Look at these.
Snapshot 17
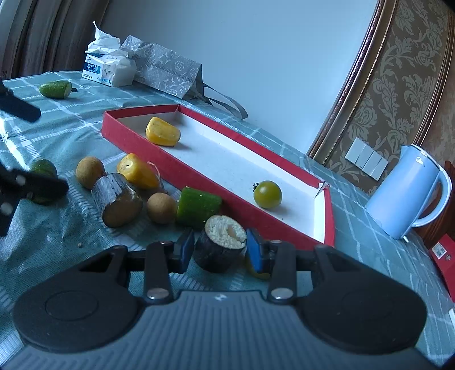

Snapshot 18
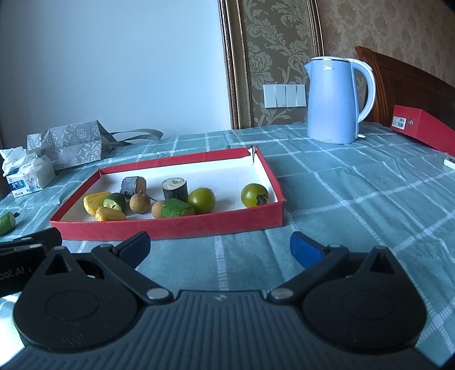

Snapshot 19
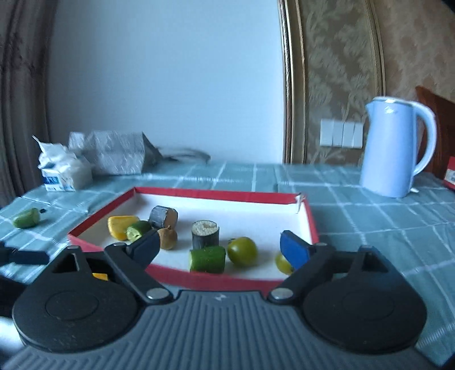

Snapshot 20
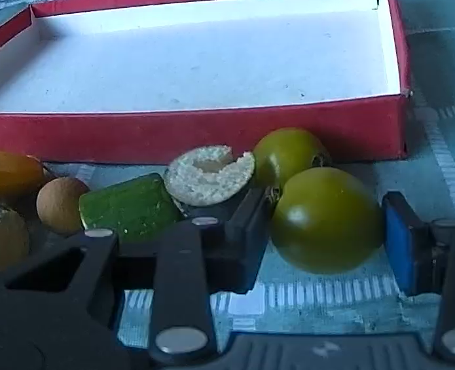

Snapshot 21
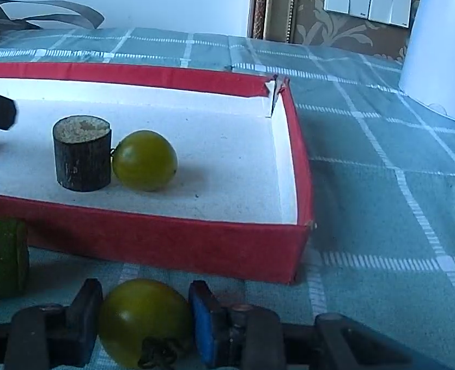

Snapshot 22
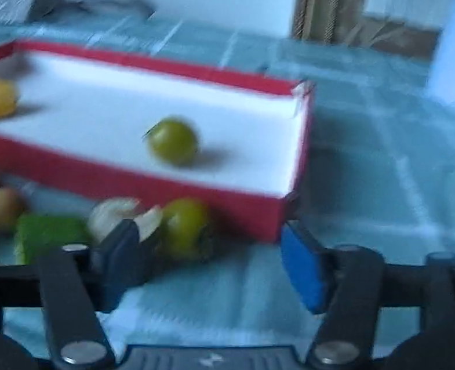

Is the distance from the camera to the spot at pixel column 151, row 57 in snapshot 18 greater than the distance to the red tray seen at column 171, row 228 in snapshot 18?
Yes
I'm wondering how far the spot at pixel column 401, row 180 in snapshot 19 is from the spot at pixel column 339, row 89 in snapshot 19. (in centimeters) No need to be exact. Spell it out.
Forty centimetres
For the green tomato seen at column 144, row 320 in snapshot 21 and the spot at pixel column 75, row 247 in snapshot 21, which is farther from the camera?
The spot at pixel column 75, row 247 in snapshot 21
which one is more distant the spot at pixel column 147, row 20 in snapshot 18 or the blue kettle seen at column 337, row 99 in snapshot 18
The spot at pixel column 147, row 20 in snapshot 18
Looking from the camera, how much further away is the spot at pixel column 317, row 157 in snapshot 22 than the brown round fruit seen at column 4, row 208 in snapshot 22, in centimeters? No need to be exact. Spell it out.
Fourteen centimetres
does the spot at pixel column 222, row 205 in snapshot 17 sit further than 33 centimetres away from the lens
No
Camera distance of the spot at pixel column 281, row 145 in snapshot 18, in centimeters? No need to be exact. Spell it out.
Fifty centimetres
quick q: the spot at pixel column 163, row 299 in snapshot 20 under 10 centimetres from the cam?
Yes
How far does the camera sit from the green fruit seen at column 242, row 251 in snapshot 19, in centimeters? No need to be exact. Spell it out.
Twenty-three centimetres
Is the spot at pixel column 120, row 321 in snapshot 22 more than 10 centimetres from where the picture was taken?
Yes
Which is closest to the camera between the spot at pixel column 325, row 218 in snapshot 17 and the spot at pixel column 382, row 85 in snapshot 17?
The spot at pixel column 325, row 218 in snapshot 17
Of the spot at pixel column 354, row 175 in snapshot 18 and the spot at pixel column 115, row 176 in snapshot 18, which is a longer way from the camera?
The spot at pixel column 115, row 176 in snapshot 18
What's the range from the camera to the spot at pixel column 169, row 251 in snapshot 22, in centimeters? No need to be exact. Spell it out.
Twenty-two centimetres
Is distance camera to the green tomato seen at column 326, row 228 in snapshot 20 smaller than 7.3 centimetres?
No
